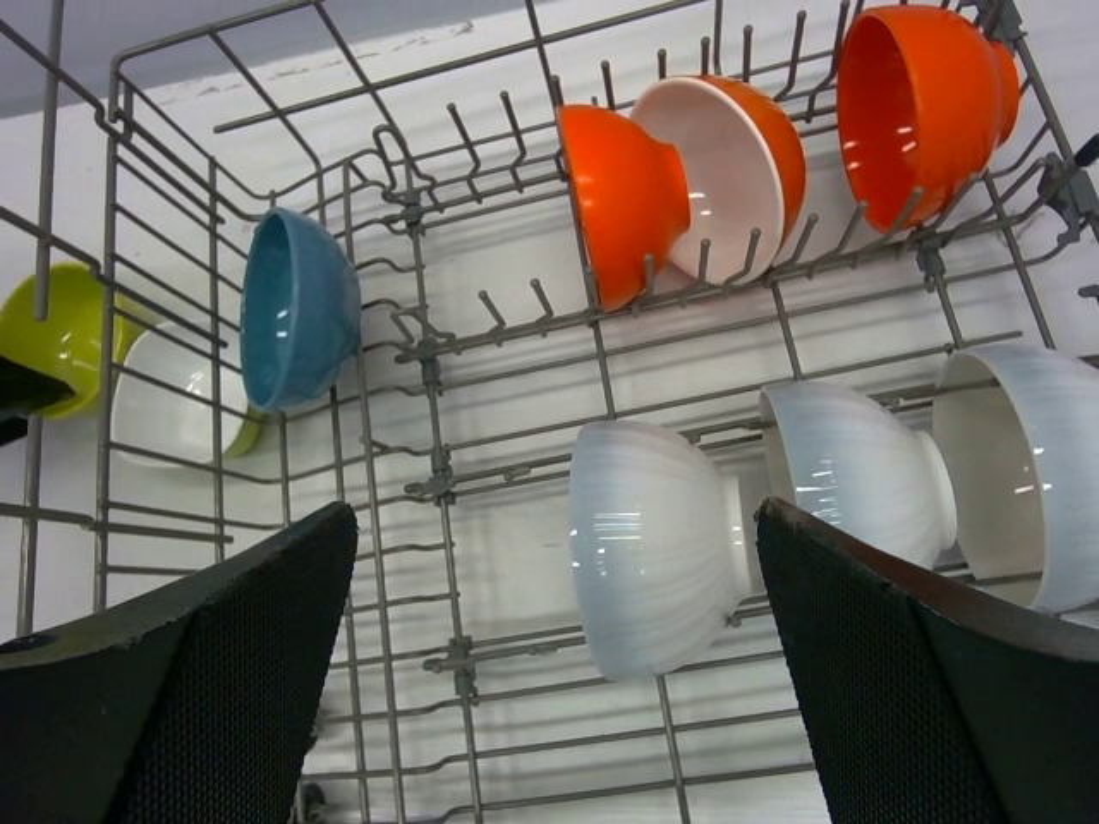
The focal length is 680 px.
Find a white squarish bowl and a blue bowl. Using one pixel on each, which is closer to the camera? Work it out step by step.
White squarish bowl: at (655, 514), depth ≈ 26.5 cm
Blue bowl: at (299, 304), depth ≈ 34.0 cm
Compare the depths: 26.5 < 34.0
Closer: white squarish bowl
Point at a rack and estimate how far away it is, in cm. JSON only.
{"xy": [430, 687], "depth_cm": 39.7}
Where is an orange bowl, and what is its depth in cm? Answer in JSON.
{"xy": [627, 175], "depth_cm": 32.7}
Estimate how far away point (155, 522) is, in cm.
46.5
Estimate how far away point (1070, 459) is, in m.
0.244
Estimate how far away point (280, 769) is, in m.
0.111
